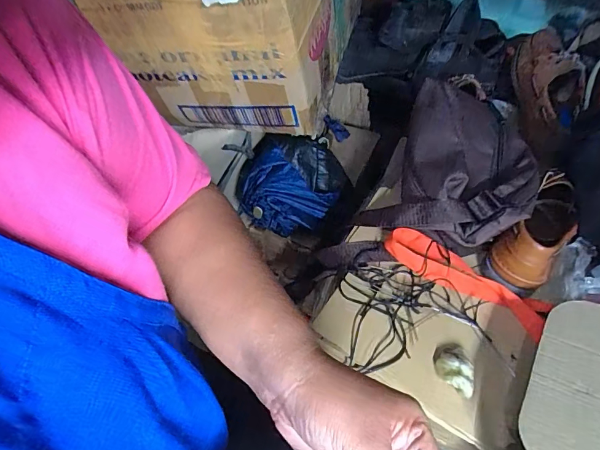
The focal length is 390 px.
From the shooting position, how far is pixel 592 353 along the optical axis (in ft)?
1.175

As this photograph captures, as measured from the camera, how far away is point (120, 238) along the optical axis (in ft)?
0.692

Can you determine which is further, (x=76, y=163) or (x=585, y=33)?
(x=585, y=33)

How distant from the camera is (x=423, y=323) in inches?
16.83

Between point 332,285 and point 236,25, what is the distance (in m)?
0.293

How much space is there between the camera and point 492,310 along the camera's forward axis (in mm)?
445

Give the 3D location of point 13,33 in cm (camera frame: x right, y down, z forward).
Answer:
(-12.2, -8.2, 16.6)

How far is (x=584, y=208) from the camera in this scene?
0.479m

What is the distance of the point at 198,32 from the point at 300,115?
0.151m

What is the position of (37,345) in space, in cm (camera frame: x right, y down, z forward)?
(-11.4, 5.3, 16.8)

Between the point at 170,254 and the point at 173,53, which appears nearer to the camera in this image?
the point at 170,254

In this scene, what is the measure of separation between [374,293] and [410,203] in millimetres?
119

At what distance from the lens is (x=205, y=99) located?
492 millimetres

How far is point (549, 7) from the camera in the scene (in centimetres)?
75.2

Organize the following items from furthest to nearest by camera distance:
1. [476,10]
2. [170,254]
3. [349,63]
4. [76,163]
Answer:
[476,10], [349,63], [170,254], [76,163]

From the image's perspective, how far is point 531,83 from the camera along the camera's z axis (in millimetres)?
669

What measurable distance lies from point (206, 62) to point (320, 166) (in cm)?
22.2

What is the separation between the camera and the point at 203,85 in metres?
0.472

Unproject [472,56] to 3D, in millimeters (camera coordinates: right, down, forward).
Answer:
(340, -333, 792)

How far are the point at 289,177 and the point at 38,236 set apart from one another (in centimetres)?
41.4

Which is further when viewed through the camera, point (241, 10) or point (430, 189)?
point (430, 189)

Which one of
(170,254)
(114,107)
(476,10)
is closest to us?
(114,107)
